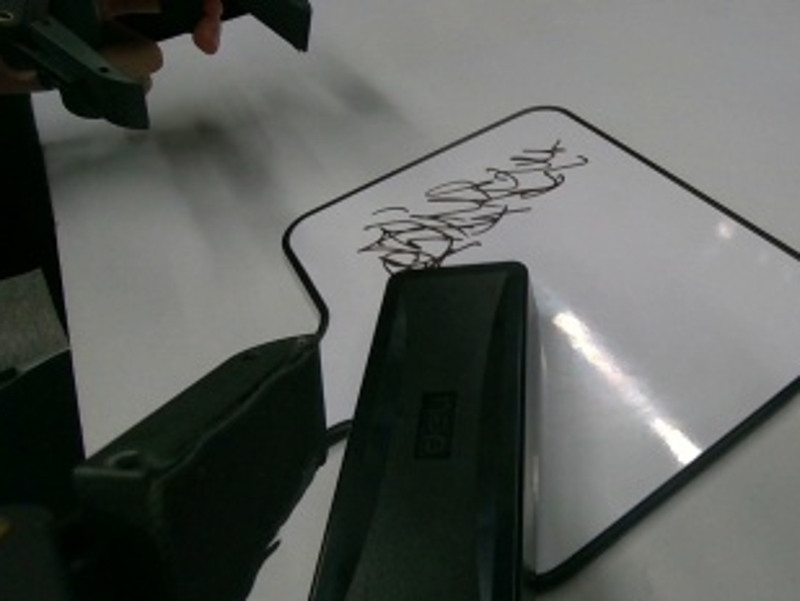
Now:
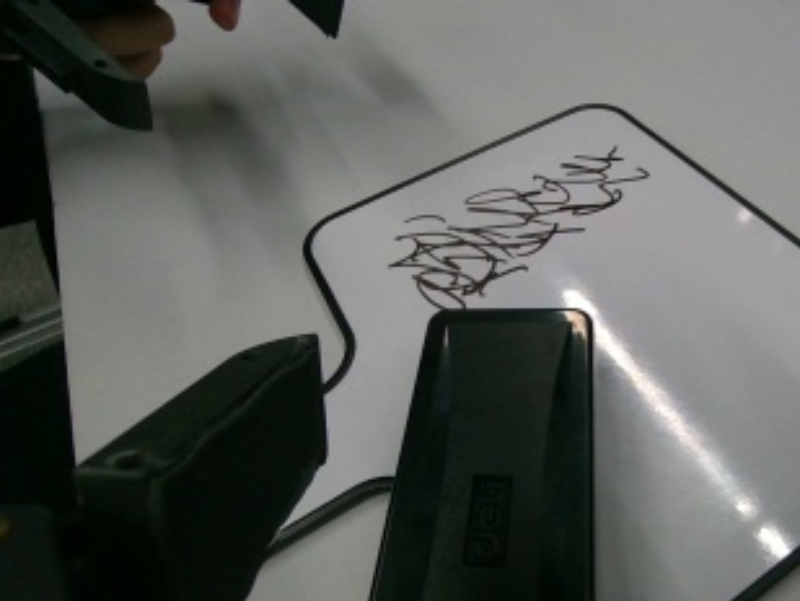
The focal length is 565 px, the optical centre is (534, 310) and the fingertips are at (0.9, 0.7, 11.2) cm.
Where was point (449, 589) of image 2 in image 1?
[401, 478]
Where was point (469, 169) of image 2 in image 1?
[430, 167]
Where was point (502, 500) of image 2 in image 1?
[448, 409]
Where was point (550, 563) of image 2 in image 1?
[487, 455]
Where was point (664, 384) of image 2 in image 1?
[599, 329]
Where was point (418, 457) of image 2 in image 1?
[378, 382]
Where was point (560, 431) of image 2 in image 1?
[497, 352]
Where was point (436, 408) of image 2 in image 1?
[393, 344]
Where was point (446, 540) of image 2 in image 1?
[400, 442]
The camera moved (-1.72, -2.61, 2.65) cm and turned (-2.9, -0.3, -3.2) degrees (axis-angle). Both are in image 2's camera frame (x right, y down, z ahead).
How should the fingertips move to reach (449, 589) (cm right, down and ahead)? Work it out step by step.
In image 1: (401, 478)
Lens distortion: small
Corrected for the turn = (401, 478) rotated by (2.9, 0.3, 3.2) degrees = (398, 440)
Disparity in y = 440 − 589 = -149 px
Pixels from centre = 440 − 310 = 130 px
Depth = (focal length × move down − pixels from centre × move ahead) ÷ disparity = (565 × (-2.61) − 130 × 2.65) ÷ (-149) = (-1474.65 − 344.5) ÷ (-149) = -1819.15 ÷ (-149) = 12.2 cm
Right of the camera = (x − centre x) × depth ÷ focal length = (449 − 534) × 12.2 ÷ 565 = -1.8 cm
Down from the camera = (y − centre y) × depth ÷ focal length = (589 − 310) × 12.2 ÷ 565 = 6.0 cm
From the fingertips = (right, down, depth) − fingertips = (-1.8, 6.0, 12.2) − (0.9, 0.7, 11.2) = (-2.7, 5.3, 1.0) cm
If I closed now, would that point be between the fingertips? no
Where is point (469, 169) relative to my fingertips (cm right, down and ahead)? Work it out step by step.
In image 1: (430, 167)
Lens distortion: small
Corrected for the turn = (430, 167) rotated by (2.9, 0.3, 3.2) degrees = (441, 131)
Disparity in y = 131 − 169 = -38 px
Pixels from centre = 131 − 310 = -179 px
Depth = (focal length × move down − pixels from centre × move ahead) ÷ disparity = (565 × (-2.61) − (-179) × 2.65) ÷ (-38) = (-1474.65 − (-474.35)) ÷ (-38) = -1000.3 ÷ (-38) = 26.3 cm
Right of the camera = (x − centre x) × depth ÷ focal length = (469 − 534) × 26.3 ÷ 565 = -3.0 cm
Down from the camera = (y − centre y) × depth ÷ focal length = (169 − 310) × 26.3 ÷ 565 = -6.6 cm
From the fingertips = (right, down, depth) − fingertips = (-3.0, -6.6, 26.3) − (0.9, 0.7, 11.2) = (-3.9, -7.3, 15.1) cm
If I closed now, would that point be between the fingertips? no
